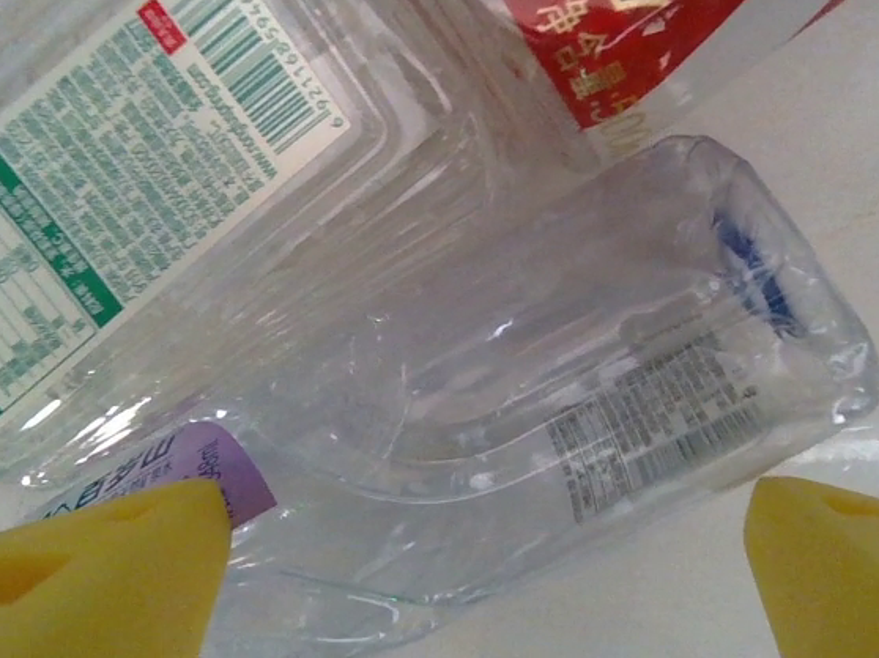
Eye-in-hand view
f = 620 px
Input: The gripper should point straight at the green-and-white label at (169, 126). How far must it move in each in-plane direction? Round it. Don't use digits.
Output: left four centimetres; up six centimetres
